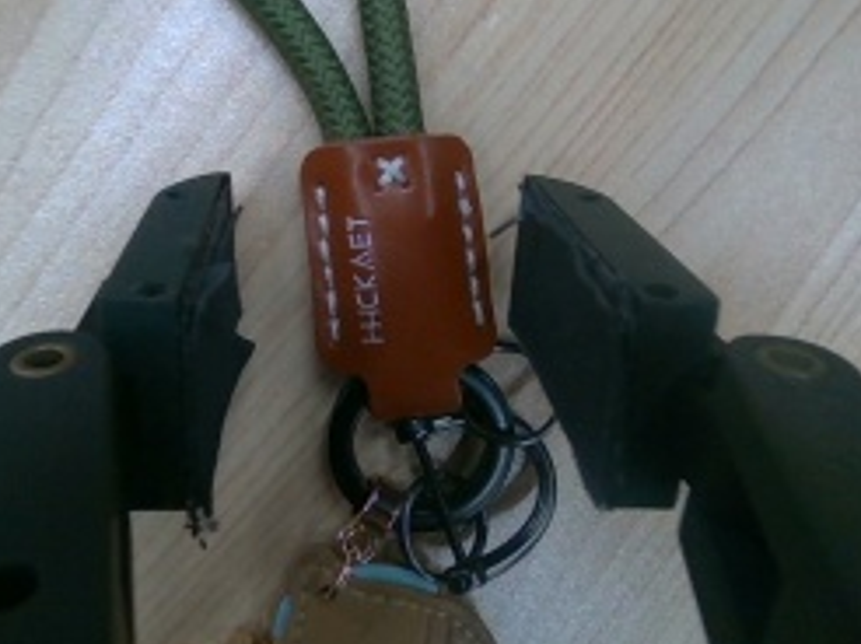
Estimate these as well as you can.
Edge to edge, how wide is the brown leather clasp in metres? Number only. 0.022
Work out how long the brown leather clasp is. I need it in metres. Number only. 0.035
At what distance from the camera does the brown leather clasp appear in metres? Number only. 0.094
